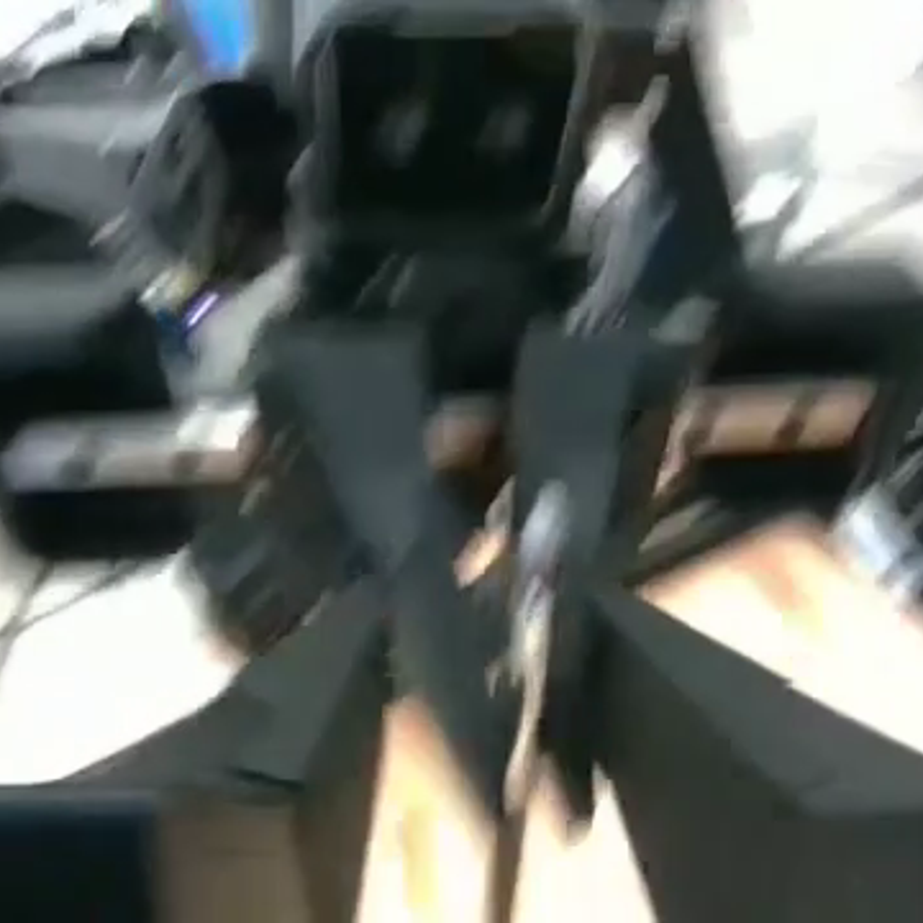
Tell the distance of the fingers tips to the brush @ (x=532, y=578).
21 mm.
